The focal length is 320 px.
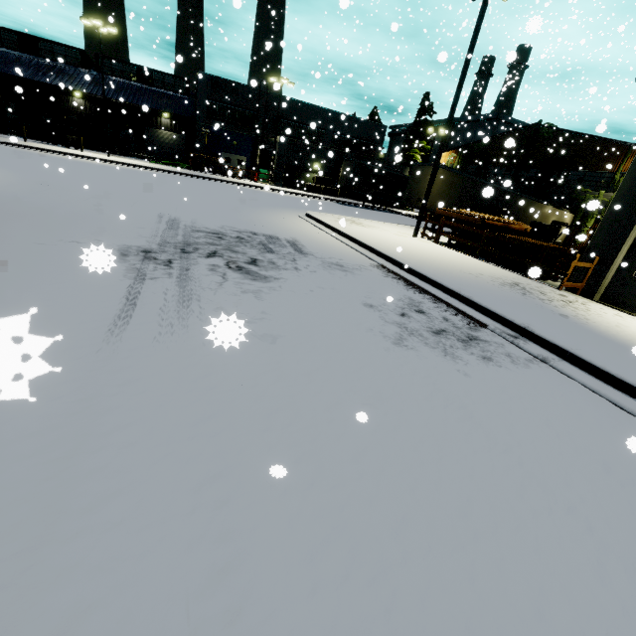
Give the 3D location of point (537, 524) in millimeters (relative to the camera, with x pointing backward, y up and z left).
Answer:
(-2500, -1621, -1723)

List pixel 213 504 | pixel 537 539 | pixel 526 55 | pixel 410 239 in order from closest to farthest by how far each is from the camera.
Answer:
pixel 213 504, pixel 537 539, pixel 410 239, pixel 526 55

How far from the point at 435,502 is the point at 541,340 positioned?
4.70 meters

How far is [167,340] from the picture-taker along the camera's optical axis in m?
3.89

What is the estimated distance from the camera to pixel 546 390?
451 centimetres

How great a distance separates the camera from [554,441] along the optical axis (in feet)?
11.4

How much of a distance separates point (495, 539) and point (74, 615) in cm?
261

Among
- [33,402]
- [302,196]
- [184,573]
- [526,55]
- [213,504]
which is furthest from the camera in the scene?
[526,55]

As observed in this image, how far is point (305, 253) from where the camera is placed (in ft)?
31.3

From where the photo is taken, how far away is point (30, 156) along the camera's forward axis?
20.1m

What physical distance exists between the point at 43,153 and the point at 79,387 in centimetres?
3028

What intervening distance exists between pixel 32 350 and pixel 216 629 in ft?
6.15

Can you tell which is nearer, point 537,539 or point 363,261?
point 537,539

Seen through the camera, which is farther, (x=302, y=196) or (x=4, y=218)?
(x=302, y=196)

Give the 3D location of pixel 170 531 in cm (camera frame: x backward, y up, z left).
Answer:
(-198, -132, 92)

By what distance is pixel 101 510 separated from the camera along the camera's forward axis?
2.02m

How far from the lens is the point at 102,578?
1.71m

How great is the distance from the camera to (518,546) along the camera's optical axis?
231cm

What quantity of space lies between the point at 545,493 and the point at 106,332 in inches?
191

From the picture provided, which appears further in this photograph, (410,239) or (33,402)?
(410,239)

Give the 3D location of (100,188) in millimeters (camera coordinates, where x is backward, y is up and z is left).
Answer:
(-13750, 5607, 9389)

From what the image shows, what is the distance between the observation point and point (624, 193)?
9.64 metres

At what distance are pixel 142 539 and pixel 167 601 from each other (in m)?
0.39
